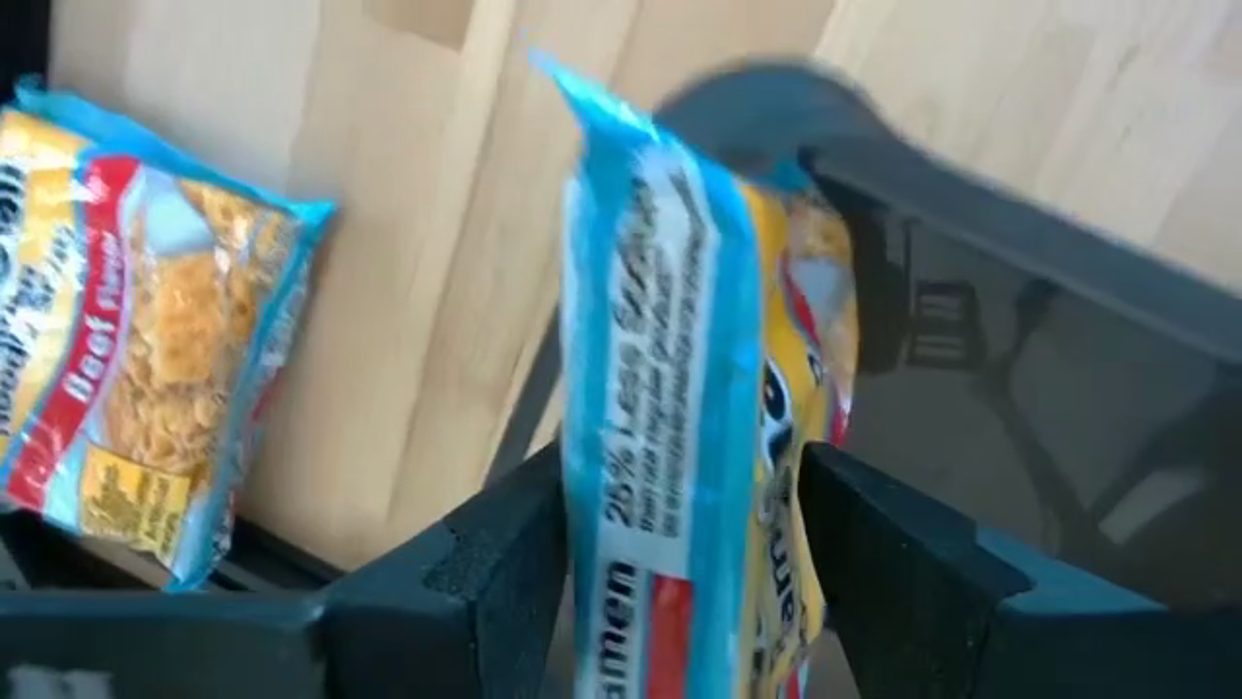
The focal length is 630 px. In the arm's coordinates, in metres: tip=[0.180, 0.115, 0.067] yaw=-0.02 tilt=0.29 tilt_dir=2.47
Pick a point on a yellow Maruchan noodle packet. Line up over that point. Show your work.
Yellow Maruchan noodle packet: pixel (668, 350)
Spot straight below the gripper: (684, 465)
Error right in the image ~ 0.001 m
Error up in the image ~ 0.025 m
Image right, in the arm's axes = (cos(yaw), sin(yaw)) = (cos(-0.02), sin(-0.02)) = (1.000, -0.020)
Image up, in the arm's axes = (-sin(yaw), cos(yaw)) = (0.020, 1.000)
Move = error right * image right + error up * image up = 0.001 * (1.000, -0.020) + 0.025 * (0.020, 1.000) = (0.002, 0.025) m
New position = tip + move = (0.180, 0.115) + (0.002, 0.025) = (0.182, 0.140) m
Length of the move = sqrt(0.002**2 + 0.025**2) = 0.025 m
Lined up to begin with (within 0.02 m)? 0.025 >= 0.02, so no
